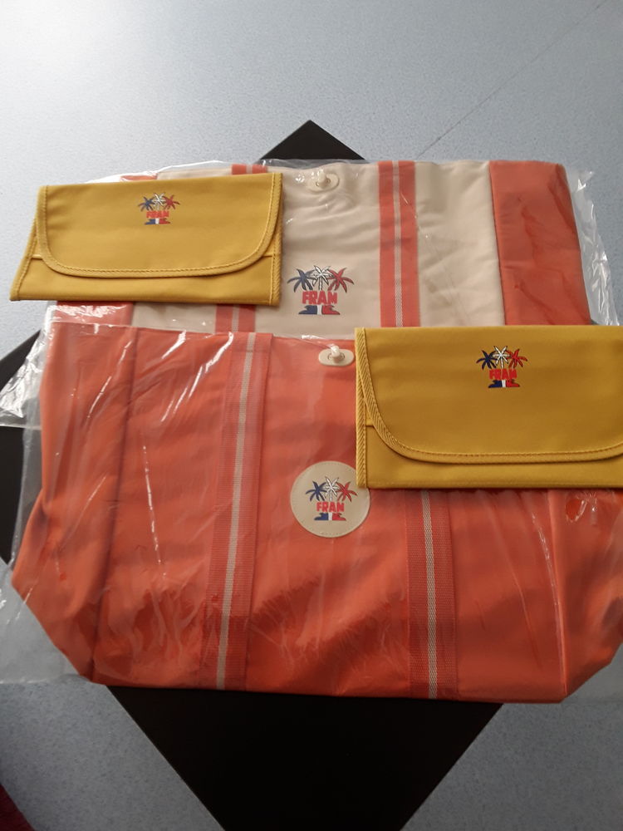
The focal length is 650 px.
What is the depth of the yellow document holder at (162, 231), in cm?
64.7
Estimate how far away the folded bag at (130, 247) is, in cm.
64.7
